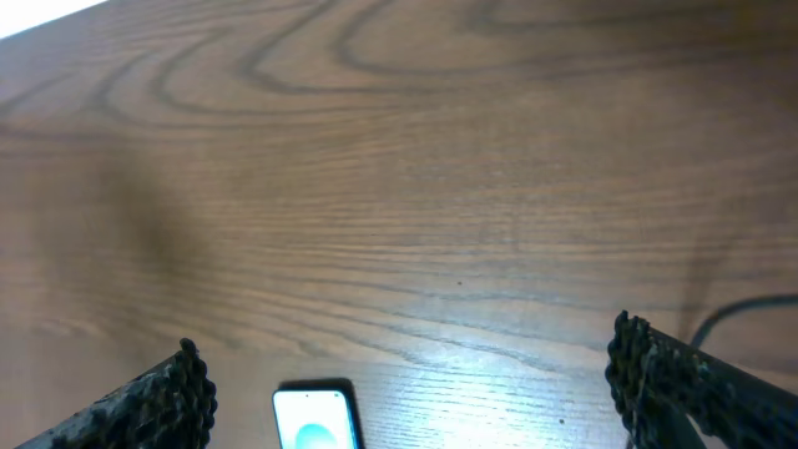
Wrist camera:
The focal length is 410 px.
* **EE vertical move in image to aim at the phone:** down
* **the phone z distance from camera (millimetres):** 327
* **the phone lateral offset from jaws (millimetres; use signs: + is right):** -66
